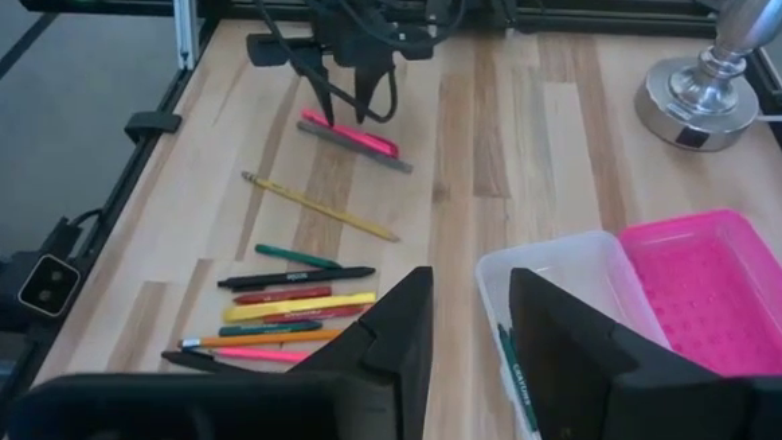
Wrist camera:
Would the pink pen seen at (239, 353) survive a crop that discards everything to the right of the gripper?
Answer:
Yes
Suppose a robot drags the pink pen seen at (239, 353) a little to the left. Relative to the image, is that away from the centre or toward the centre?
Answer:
Away from the centre
